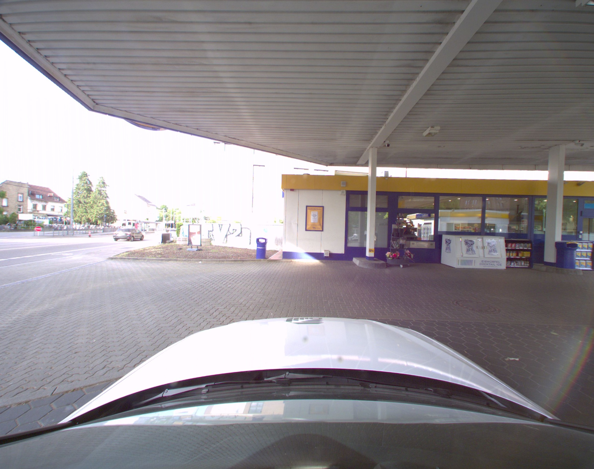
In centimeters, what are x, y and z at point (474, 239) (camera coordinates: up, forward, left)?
(-22, 827, -646)

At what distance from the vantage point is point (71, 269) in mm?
8857

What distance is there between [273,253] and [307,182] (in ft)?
15.6

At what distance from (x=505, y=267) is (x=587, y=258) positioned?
360 cm

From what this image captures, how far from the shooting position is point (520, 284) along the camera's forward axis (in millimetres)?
6251

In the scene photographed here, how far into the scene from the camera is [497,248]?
823cm

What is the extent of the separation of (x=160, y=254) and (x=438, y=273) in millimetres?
12218

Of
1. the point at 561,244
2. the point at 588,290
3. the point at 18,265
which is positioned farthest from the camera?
the point at 18,265

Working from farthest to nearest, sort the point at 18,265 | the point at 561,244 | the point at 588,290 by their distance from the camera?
the point at 18,265
the point at 561,244
the point at 588,290

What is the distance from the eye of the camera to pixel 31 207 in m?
62.7

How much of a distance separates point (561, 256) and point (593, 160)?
5.67 m

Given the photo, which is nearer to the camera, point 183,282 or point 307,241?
point 183,282

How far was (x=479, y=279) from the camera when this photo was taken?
673 cm

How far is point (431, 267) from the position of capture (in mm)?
8175

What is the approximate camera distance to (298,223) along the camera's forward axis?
30.7ft

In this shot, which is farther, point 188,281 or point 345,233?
point 345,233

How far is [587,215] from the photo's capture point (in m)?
8.98

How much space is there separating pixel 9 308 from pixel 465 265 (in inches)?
496

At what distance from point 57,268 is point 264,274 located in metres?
8.94

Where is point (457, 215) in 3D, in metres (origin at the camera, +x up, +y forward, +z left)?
(1.05, 13.64, -9.58)

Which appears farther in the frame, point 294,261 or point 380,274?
point 294,261

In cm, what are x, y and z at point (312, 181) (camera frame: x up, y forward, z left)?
(211, 926, -46)

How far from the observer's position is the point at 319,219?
30.6 ft
